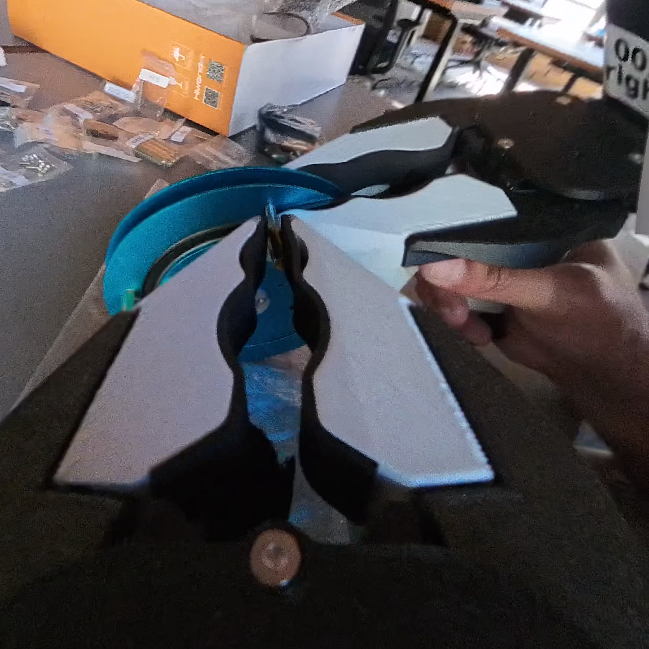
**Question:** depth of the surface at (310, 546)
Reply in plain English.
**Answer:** The picture puts the surface at (310, 546) at a depth of 5.7 centimetres.

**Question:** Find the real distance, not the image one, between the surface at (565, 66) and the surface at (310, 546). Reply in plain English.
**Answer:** A straight line from the surface at (565, 66) to the surface at (310, 546) would be 241.1 centimetres long.

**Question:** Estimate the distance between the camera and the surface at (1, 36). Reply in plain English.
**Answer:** The depth of the surface at (1, 36) is 41.8 centimetres.

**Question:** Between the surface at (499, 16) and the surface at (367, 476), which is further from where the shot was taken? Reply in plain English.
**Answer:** Between the surface at (499, 16) and the surface at (367, 476), the one that lies farther from the camera is the surface at (499, 16).

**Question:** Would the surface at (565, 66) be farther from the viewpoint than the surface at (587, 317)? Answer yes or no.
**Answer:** yes

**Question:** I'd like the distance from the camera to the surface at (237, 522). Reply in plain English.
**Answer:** The depth of the surface at (237, 522) is 19.5 centimetres.

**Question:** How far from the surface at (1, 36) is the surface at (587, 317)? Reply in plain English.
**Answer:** Measured point to point, the surface at (587, 317) and the surface at (1, 36) are 58.9 centimetres apart.

